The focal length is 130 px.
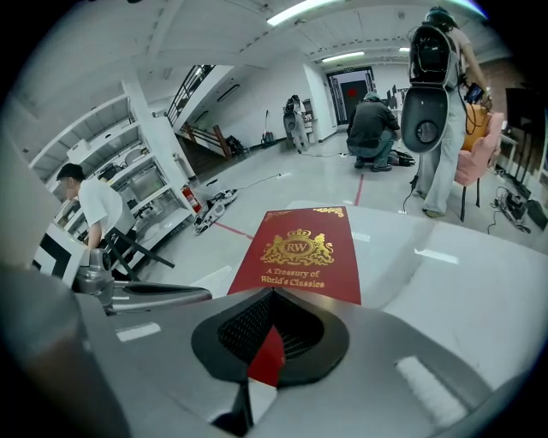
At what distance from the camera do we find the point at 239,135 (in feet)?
14.61

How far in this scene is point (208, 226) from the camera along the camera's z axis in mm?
1330

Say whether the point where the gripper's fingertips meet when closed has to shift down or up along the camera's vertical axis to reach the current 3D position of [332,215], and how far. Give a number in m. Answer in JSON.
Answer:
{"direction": "up", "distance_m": 0.065}

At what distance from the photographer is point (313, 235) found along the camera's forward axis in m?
0.17

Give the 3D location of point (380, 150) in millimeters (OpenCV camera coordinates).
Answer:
(1118, -760, 1022)

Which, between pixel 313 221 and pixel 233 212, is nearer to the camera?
pixel 313 221

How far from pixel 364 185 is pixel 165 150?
2508 millimetres

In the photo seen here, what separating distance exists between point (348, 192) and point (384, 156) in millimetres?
722

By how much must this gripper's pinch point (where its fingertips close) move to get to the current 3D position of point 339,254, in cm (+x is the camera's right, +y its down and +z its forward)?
(8.9, -1.3, 4.2)

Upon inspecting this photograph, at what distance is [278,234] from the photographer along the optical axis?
0.20 metres

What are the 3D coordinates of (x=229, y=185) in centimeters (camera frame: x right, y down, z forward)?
(-84.3, -72.0, 236.6)

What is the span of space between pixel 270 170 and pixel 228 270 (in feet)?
6.86

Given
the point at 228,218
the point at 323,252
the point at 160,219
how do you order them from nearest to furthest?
the point at 323,252 → the point at 228,218 → the point at 160,219

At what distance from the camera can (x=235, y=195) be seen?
5.476 feet

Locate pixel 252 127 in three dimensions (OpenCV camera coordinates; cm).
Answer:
(-77.4, -343.2, 399.3)

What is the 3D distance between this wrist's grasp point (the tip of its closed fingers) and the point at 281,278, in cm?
5.9

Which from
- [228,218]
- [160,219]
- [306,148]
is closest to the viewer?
[228,218]

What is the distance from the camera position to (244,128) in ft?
13.63

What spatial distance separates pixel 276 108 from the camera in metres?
3.18

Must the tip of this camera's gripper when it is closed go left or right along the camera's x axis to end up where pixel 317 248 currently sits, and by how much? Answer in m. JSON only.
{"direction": "right", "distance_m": 0.062}

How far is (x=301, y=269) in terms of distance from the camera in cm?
15.4

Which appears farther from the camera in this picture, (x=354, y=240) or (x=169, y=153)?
(x=169, y=153)

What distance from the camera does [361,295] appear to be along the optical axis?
151mm

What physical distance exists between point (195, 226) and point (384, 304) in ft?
5.36

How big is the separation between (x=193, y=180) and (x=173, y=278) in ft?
9.95

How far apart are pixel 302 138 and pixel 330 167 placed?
185.0 cm

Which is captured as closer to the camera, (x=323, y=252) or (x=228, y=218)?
(x=323, y=252)
